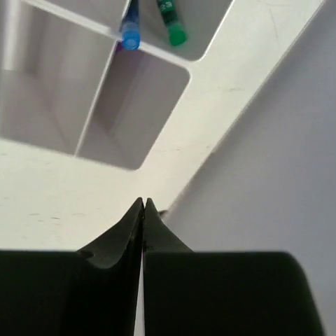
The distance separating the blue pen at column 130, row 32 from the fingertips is 3.7 in.
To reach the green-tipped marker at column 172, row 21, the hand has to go right.
